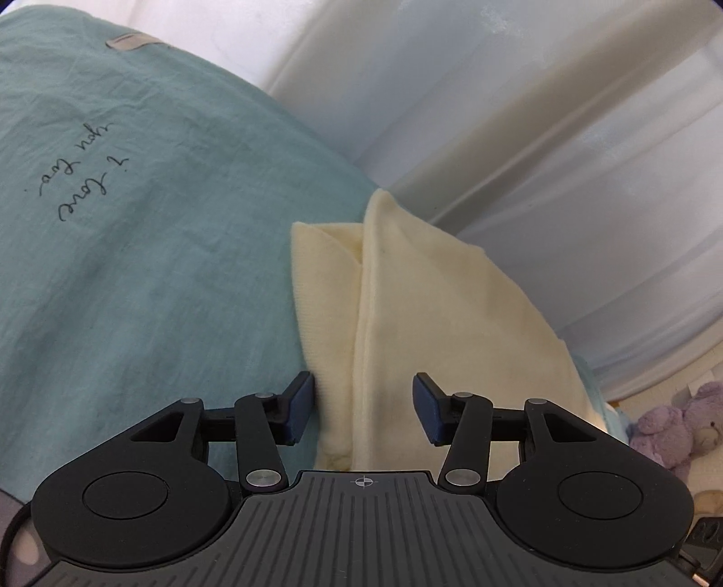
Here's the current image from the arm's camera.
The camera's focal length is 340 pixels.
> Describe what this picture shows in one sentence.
A black two-fingered gripper is held over a folded cream cloth item lying on a teal sheet with handwriting on it, with pale whitish material behind.
> Depth to the teal sheet at x=135, y=249, please.
roughly 13.7 centimeters
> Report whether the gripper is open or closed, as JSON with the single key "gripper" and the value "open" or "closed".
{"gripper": "open"}
> Measure the straight-line distance from the teal sheet at x=135, y=249 to the cream knitted garment at x=406, y=316.
roughly 15.5 centimeters
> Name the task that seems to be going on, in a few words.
Folding or picking up cloth
